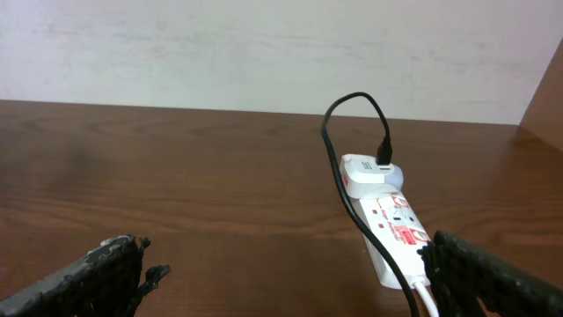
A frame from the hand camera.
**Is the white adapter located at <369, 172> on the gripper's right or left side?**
Right

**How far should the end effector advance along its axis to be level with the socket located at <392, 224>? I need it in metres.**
~0.179 m

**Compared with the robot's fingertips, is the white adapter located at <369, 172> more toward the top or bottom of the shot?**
Top

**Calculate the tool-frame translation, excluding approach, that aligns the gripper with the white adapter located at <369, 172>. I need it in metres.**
Right: 0.105 m; down: 0.083 m

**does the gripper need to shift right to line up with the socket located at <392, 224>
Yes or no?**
Yes

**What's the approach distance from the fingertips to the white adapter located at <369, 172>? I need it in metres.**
~0.225 m

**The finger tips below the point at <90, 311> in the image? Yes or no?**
No

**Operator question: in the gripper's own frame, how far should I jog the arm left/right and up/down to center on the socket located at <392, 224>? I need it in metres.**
Right: 0.122 m; down: 0.122 m

